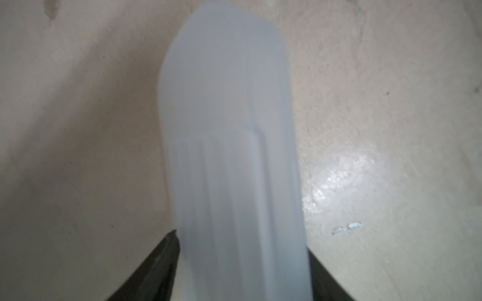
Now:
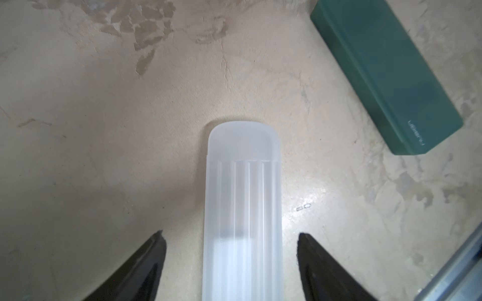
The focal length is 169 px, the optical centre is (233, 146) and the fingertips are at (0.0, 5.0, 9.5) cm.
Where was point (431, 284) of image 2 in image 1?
out of view
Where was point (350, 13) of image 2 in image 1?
out of view
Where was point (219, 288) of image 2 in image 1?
out of view
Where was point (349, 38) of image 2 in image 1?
out of view
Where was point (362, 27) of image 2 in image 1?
out of view
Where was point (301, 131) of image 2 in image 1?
[344, 81]
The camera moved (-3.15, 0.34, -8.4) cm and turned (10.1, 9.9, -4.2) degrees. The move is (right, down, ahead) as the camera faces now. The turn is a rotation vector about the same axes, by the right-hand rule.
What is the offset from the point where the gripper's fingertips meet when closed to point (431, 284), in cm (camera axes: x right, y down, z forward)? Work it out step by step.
Match in image 1: out of view, so can't triangulate
Depth by eye ≈ 18.0 cm
Right of the camera ≈ 21.2 cm
Down from the camera ≈ 13.8 cm
Offset = (right, down, depth) - fingertips = (21.2, 13.8, 18.0) - (0.0, 5.0, 9.5) = (21.2, 8.8, 8.5) cm
Is that point where the fingertips would close? no
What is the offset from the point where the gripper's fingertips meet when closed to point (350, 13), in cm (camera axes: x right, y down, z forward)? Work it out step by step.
Match in image 1: out of view, so can't triangulate
Depth by eye ≈ 19.2 cm
Right of the camera ≈ 13.4 cm
Down from the camera ≈ -14.2 cm
Offset = (right, down, depth) - fingertips = (13.4, -14.2, 19.2) - (0.0, 5.0, 9.5) = (13.4, -19.2, 9.7) cm
Is that point where the fingertips would close? no
